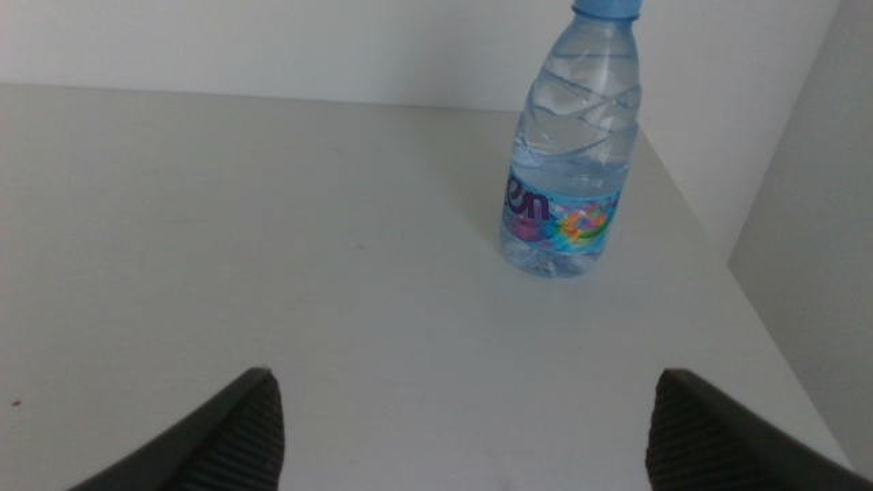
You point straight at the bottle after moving 0.064m to the right and 0.021m up.
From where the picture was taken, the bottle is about 0.316m away.
